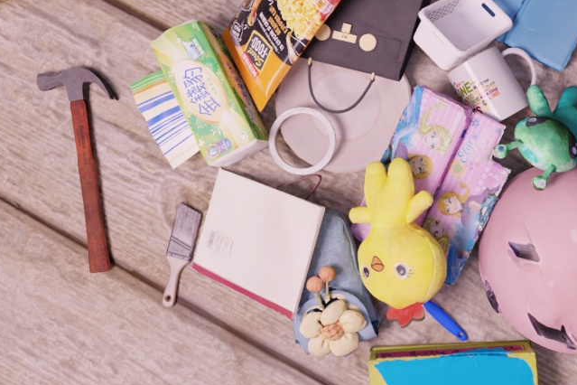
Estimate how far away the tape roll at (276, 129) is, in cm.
113.9
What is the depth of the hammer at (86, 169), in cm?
121.0
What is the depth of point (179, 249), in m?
1.186
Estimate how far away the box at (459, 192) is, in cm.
108.8
